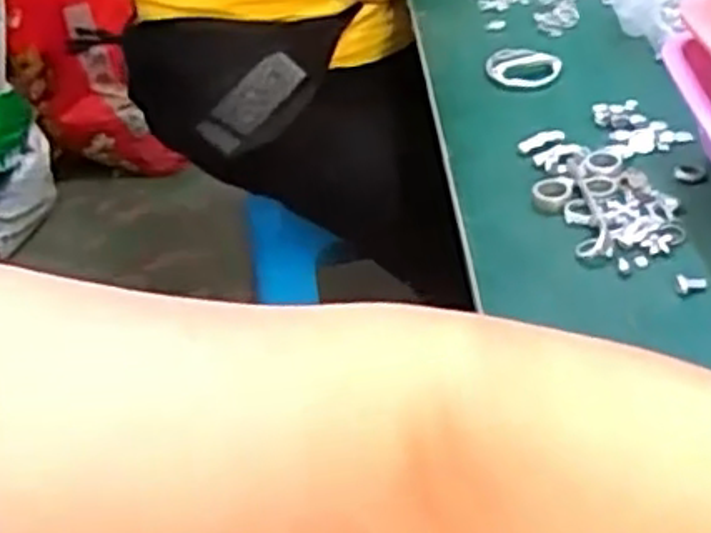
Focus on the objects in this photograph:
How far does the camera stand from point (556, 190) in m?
0.605

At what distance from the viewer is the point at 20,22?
1.978 m

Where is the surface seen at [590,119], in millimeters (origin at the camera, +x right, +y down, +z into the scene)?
(171, -108, 681)

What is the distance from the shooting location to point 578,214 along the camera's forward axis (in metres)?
0.586

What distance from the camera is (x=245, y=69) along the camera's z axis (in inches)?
39.90

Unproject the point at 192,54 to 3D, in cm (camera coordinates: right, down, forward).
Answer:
(-16.3, -22.1, 103.0)

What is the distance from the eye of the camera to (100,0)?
2026mm

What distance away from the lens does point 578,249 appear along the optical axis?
0.555m

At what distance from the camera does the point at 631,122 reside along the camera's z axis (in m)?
0.668

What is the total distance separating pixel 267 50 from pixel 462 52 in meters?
0.278

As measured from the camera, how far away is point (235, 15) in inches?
41.05

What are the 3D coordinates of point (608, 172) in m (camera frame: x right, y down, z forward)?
(0.167, -0.062, 0.617)

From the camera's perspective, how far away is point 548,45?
2.659 feet
